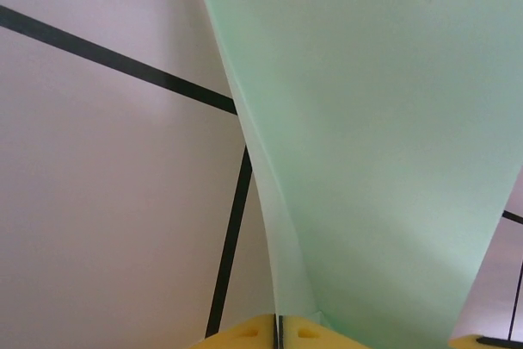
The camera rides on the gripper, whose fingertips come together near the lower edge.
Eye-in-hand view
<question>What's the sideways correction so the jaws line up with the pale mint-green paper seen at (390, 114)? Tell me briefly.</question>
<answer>Should be 3.2 cm right.</answer>
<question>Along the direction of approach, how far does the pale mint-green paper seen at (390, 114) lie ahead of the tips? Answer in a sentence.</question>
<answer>That'd be 3.1 cm.</answer>
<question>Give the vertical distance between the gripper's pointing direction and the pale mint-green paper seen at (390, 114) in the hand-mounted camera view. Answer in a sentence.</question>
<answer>Nudge it 5.3 cm up.</answer>
